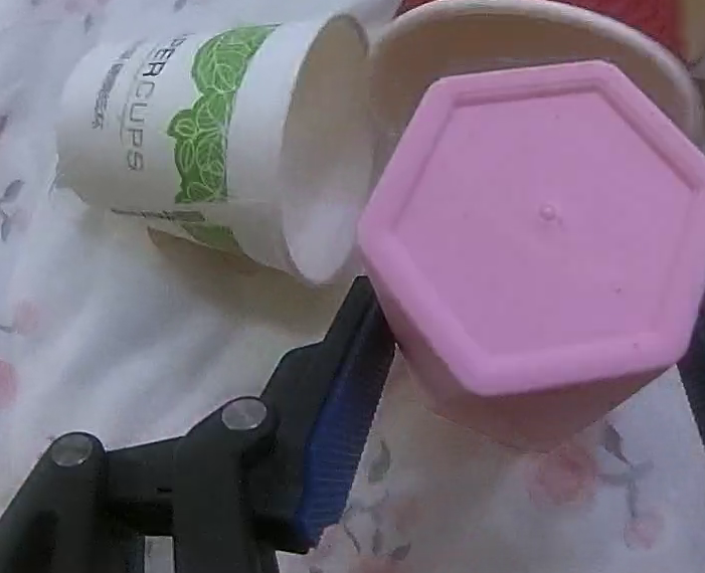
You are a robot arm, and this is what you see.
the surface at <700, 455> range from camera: 6.3 inches
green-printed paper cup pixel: <196, 139>
